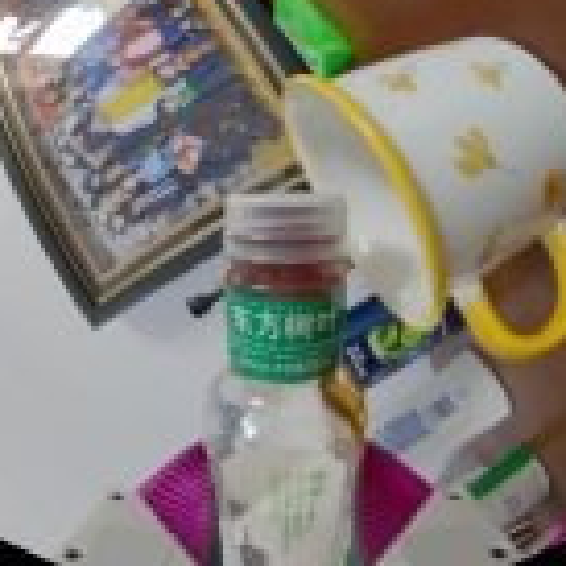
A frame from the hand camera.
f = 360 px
What's the straight distance from pixel (485, 481) over to the yellow-rimmed mug @ (464, 163)? Roughly is fine. Use a full sentence.
The actual distance between pixel (485, 481) and the yellow-rimmed mug @ (464, 163) is close to 301 mm.
Which one is deeper in the image, pixel (497, 270) or pixel (514, 221)? Use a full sentence.
When pixel (514, 221) and pixel (497, 270) are compared by camera distance, the farther is pixel (497, 270).
How far are pixel (262, 134) and pixel (497, 270) from each other? Roughly is fine. Use a full sentence.
The actual distance between pixel (262, 134) and pixel (497, 270) is close to 241 mm.
